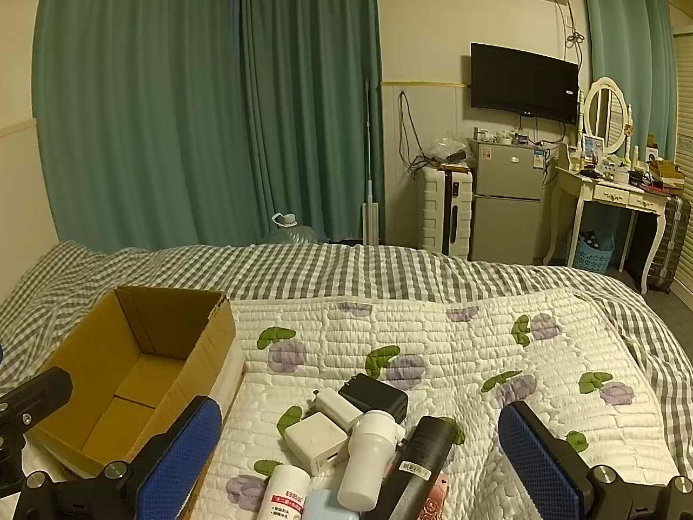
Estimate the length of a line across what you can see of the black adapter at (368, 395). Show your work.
Actual span ≈ 7.3 cm
Opposite edges: (343, 384), (406, 412)
Span in the image = √((406 − 343)² + (412 − 384)²) = 69 px
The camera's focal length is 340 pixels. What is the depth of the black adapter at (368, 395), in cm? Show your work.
Depth = focal length × actual span / span in the image = 340 × 7.3 / 69 = 36.0 cm
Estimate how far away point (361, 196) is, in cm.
221.4
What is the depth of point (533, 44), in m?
1.417
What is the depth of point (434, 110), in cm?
179.9
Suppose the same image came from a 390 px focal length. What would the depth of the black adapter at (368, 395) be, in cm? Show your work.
Depth = focal length × actual span / span in the image = 390 × 7.3 / 69 = 41.3 cm
